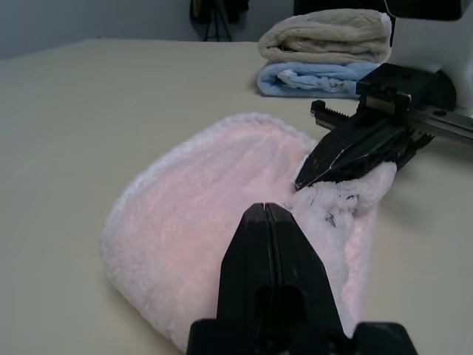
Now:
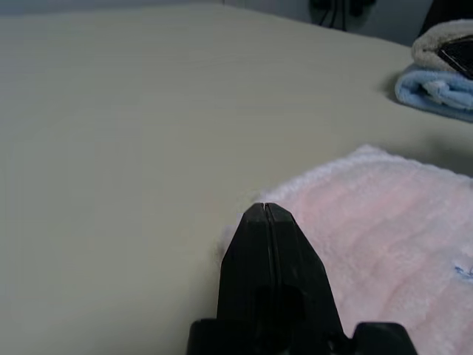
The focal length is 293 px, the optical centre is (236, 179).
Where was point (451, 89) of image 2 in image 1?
[298, 74]
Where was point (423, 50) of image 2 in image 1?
[267, 47]
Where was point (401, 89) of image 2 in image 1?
[263, 84]
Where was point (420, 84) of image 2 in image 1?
[275, 76]
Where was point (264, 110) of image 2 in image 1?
[141, 135]
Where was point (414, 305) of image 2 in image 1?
hidden
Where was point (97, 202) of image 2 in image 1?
out of view
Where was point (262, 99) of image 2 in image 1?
[140, 124]
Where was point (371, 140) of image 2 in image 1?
hidden
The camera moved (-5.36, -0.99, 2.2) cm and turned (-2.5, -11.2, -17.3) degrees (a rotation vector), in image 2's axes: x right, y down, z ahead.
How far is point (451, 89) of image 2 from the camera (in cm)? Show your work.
In image 1: (298, 74)
Lens distortion: small
Corrected for the turn = (298, 74) rotated by (2.5, 11.2, 17.3) degrees = (396, 86)
Disparity in x = 396 - 451 = -55 px
Pixels from centre = 396 - 236 = 160 px
Depth = (focal length * move right - pixels from centre * move ahead) / disparity = (293 * (-5.36) - 160 * 2.2) / (-55) = (-1570.48 - 352) / (-55) = -1922.48 / (-55) = 35.0 cm
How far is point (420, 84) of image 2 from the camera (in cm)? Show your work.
In image 1: (275, 76)
Lens distortion: small
Corrected for the turn = (275, 76) rotated by (2.5, 11.2, 17.3) degrees = (370, 82)
Disparity in x = 370 - 420 = -50 px
Pixels from centre = 370 - 236 = 134 px
Depth = (focal length * move right - pixels from centre * move ahead) / disparity = (293 * (-5.36) - 134 * 2.2) / (-50) = (-1570.48 - 294.8) / (-50) = -1865.28 / (-50) = 37.3 cm
